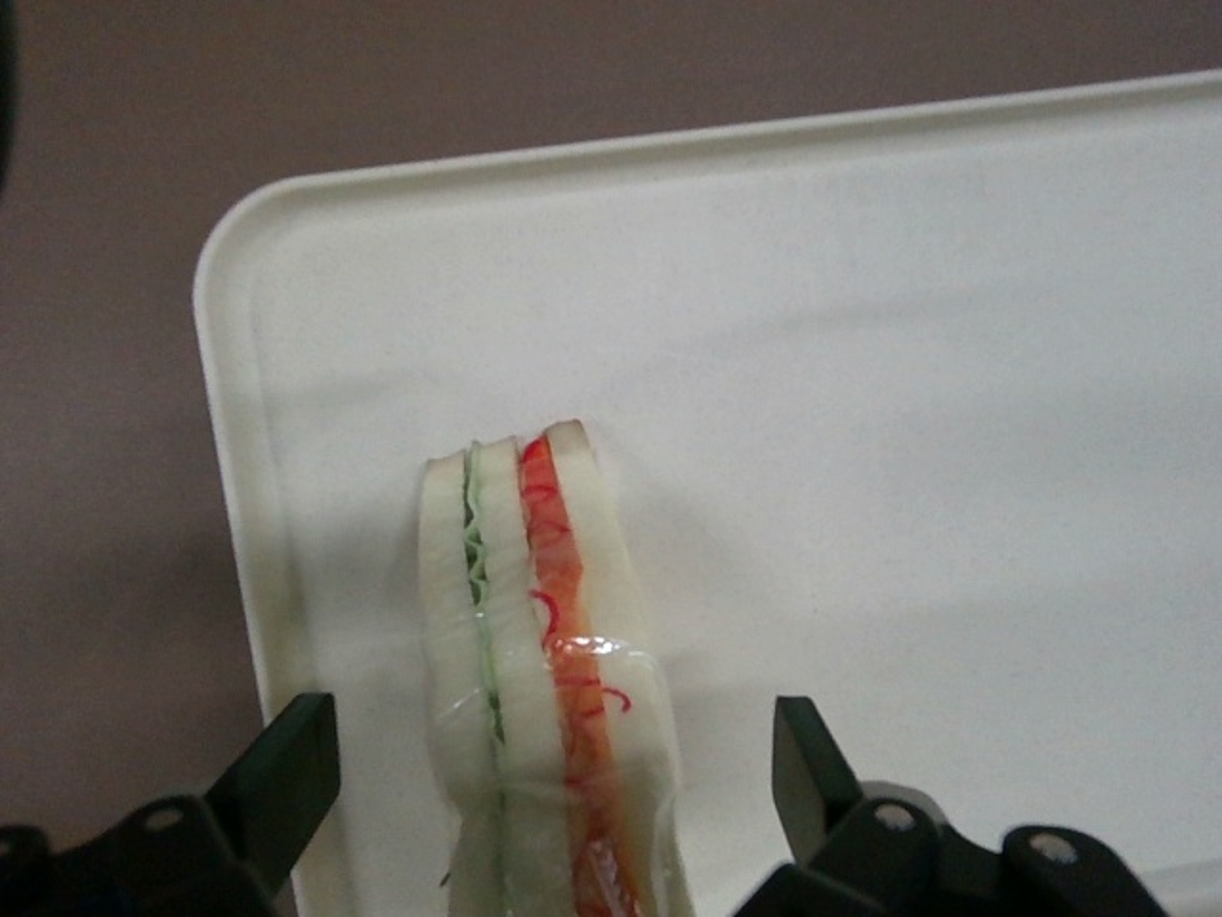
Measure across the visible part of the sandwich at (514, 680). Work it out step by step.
Actual span ≈ 5.2 cm
Endpoints: (429, 689), (657, 666)
Span in pixels = sqrt((657 - 429)^2 + (689 - 666)^2) = 229 px
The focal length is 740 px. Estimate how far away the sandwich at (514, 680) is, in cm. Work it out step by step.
Depth = focal length * actual span / span in pixels = 740 * 5.2 / 229 = 16.8 cm
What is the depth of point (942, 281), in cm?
22.6
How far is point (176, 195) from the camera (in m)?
0.211
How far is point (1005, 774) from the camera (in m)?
0.234
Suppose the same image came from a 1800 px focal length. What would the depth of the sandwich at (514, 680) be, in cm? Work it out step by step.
Depth = focal length * actual span / span in pixels = 1800 * 5.2 / 229 = 40.9 cm
